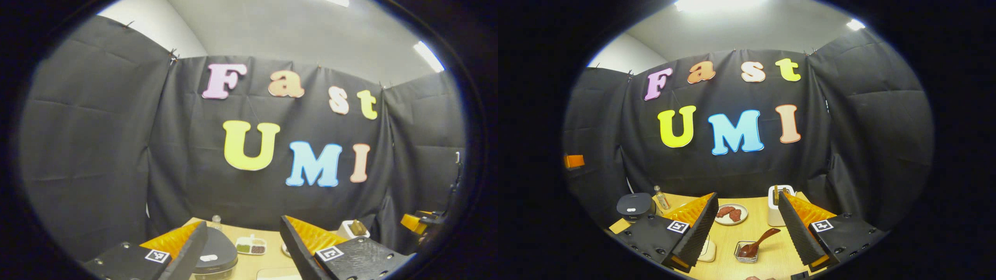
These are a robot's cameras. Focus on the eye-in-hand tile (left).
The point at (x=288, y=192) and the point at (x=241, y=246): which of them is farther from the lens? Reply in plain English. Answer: Looking at the point at (x=288, y=192) and the point at (x=241, y=246), the one further back is the point at (x=288, y=192).
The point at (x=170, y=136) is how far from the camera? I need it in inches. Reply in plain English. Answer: The distance between the lens and the point at (x=170, y=136) is 36.2 inches.
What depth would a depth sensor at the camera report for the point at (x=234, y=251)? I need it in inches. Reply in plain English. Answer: The distance from the camera to the point at (x=234, y=251) is 16.4 inches.
